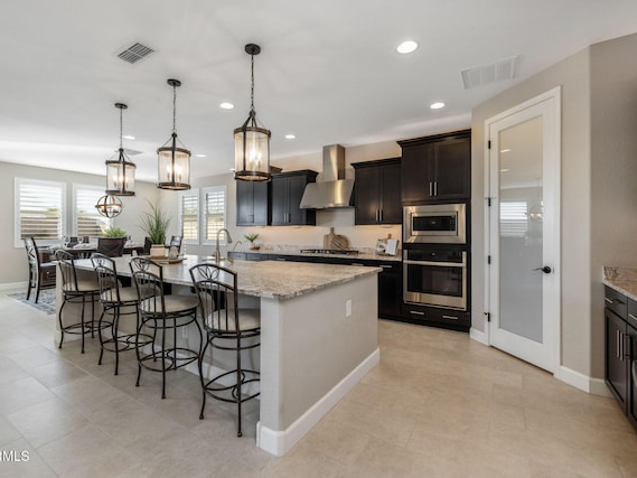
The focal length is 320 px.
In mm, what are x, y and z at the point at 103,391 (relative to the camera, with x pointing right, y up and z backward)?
(-1734, -1227, -2501)

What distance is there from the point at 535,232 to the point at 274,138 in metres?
3.75

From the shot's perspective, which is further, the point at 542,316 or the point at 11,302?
the point at 11,302

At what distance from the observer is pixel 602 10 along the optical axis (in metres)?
2.23

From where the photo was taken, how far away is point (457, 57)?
9.20 feet

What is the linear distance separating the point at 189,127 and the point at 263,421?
4.04 m

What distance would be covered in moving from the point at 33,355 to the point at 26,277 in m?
4.99

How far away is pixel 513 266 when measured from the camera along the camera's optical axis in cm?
334

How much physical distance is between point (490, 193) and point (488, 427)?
2.38m

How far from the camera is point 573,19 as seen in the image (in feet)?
7.59

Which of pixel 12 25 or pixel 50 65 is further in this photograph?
pixel 50 65

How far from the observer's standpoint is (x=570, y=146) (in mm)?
2779

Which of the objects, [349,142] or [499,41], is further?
[349,142]

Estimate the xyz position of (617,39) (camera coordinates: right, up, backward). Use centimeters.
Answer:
(229, 153, -254)

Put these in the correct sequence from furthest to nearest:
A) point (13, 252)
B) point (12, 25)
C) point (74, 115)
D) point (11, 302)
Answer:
point (13, 252) > point (11, 302) > point (74, 115) > point (12, 25)

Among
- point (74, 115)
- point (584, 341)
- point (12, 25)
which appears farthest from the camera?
point (74, 115)

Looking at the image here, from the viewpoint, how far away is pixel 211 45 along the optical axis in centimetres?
251

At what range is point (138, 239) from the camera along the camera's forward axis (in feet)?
28.9

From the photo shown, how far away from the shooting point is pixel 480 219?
3.76m

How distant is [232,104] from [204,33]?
1390 mm

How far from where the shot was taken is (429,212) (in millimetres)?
4338

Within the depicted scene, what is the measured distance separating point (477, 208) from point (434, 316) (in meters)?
1.50

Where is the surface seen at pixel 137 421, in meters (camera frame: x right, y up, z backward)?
(-1.23, -1.24, -2.11)
